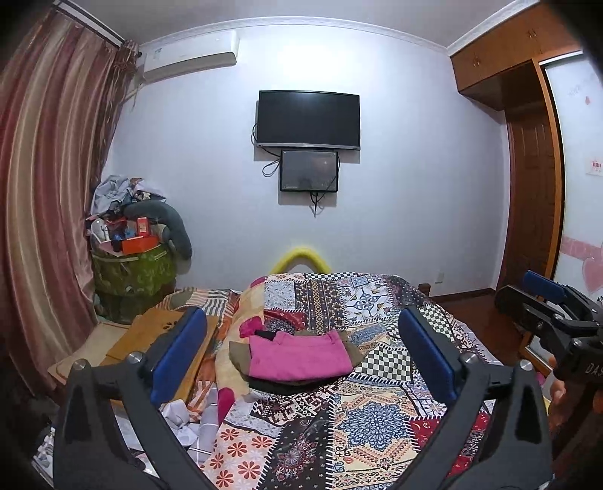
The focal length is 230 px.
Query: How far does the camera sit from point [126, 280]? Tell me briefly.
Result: I'd say 1.21 m.
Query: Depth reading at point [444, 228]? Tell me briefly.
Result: 1.75 m from the camera.
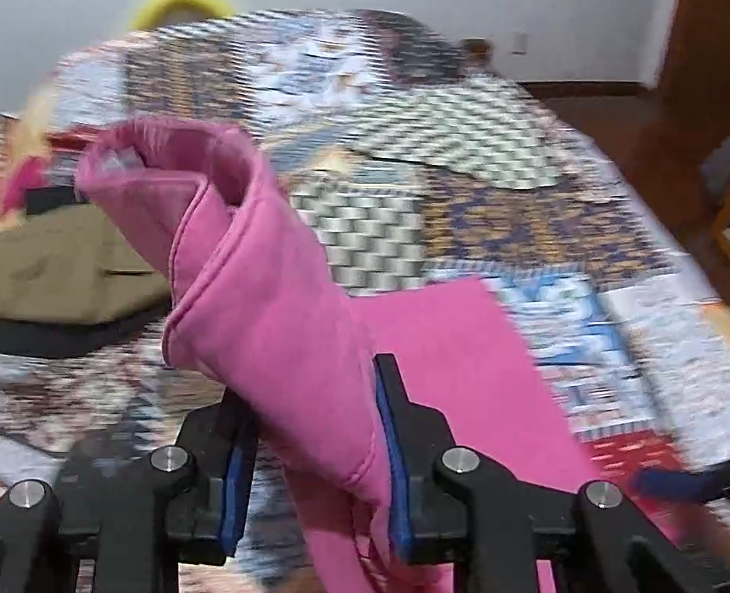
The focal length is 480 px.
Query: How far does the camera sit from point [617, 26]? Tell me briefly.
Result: I'd say 1.72 m.
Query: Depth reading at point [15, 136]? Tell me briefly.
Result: 0.60 m from the camera.
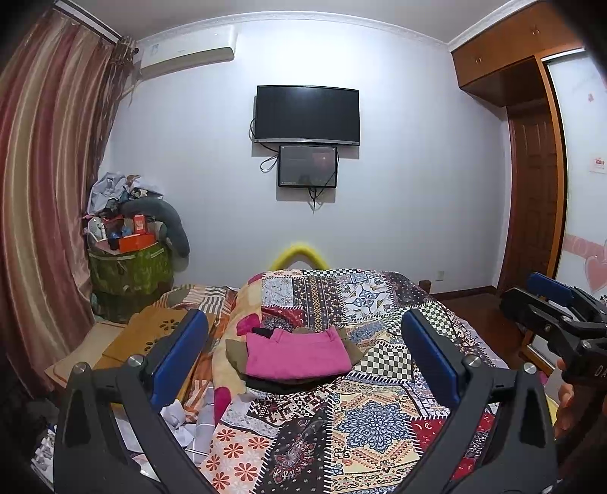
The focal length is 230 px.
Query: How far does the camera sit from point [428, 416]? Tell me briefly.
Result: I'd say 0.30 m.
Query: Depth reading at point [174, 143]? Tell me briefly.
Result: 1.46 m from the camera.
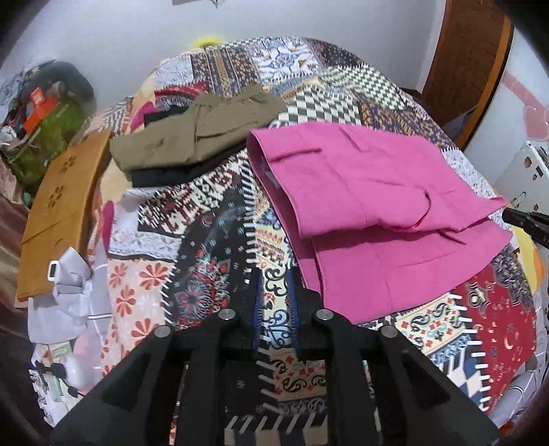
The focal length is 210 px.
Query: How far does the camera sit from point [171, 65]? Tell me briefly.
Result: I'd say 0.47 m.
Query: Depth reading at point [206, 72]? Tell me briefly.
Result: 0.49 m from the camera.
